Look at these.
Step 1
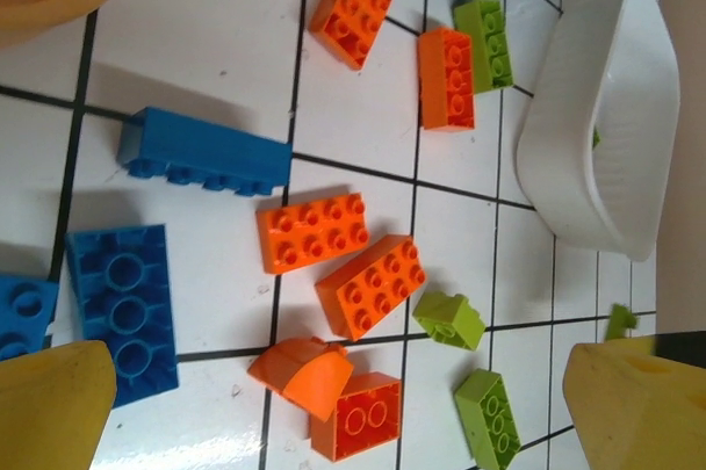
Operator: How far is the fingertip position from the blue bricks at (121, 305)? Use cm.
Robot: 10.8 cm
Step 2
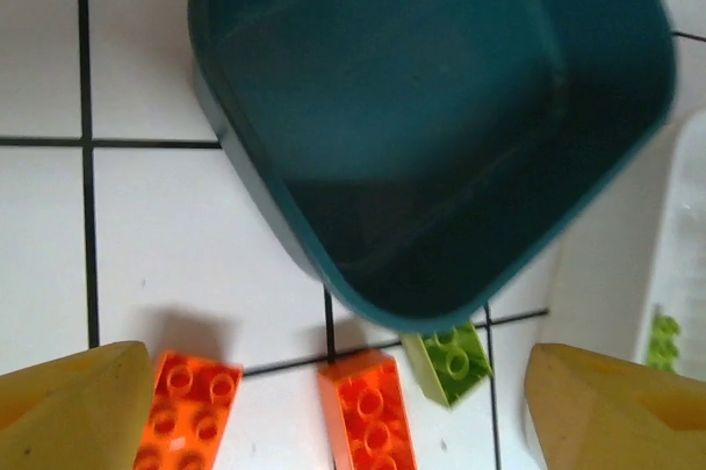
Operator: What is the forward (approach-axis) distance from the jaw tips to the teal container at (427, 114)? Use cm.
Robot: 17.4 cm
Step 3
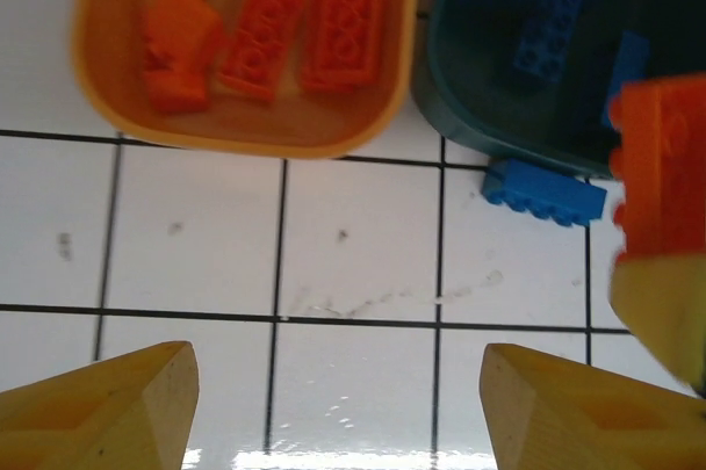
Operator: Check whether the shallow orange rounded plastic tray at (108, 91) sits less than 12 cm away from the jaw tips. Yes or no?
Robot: No
